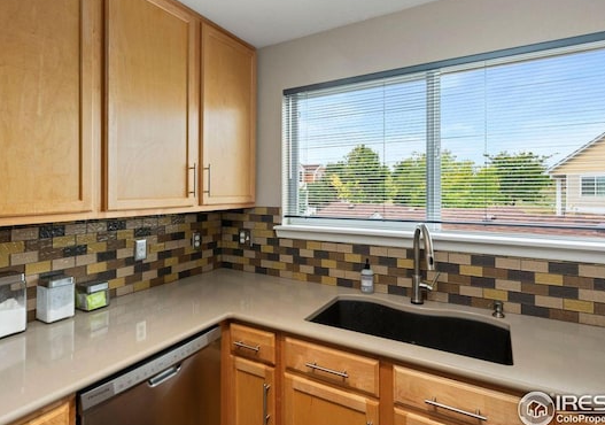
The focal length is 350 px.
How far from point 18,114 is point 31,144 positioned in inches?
3.8

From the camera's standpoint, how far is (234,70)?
200cm

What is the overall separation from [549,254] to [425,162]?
0.66 metres

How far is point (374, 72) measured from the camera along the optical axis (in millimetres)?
1858

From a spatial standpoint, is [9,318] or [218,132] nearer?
[9,318]

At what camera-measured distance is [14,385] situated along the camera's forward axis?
3.19 ft

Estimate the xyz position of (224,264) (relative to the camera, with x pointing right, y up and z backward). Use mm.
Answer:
(-548, -362, -2407)

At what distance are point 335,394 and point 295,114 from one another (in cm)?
154

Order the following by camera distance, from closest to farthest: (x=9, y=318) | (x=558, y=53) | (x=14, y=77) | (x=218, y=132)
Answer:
1. (x=14, y=77)
2. (x=9, y=318)
3. (x=558, y=53)
4. (x=218, y=132)

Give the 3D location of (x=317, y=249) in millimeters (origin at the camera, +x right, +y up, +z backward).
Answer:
(84, -218, -2049)

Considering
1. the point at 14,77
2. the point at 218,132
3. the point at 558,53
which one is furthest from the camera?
the point at 218,132

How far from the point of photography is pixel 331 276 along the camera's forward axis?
2010 millimetres

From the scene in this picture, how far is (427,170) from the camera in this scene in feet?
5.86

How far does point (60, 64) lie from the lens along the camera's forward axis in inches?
46.4

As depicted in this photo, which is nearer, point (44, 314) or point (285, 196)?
point (44, 314)

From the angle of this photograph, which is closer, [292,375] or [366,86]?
[292,375]

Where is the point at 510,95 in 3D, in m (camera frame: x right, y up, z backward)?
(0.94, 0.53, -1.59)

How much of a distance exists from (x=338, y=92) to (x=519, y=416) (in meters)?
1.67

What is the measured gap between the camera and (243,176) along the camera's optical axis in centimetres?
211

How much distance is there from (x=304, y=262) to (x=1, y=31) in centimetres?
166

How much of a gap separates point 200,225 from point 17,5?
4.66 feet

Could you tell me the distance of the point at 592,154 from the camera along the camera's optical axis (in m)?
1.45

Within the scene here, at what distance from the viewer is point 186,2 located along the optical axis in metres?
1.64
